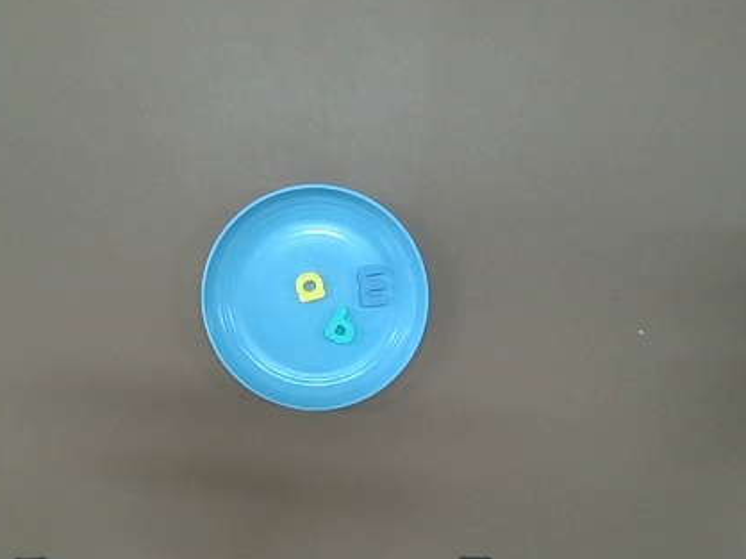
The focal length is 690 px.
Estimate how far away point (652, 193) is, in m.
0.60
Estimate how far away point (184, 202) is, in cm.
61.7
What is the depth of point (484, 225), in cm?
61.3
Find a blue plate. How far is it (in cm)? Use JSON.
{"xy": [259, 358], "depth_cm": 62.2}
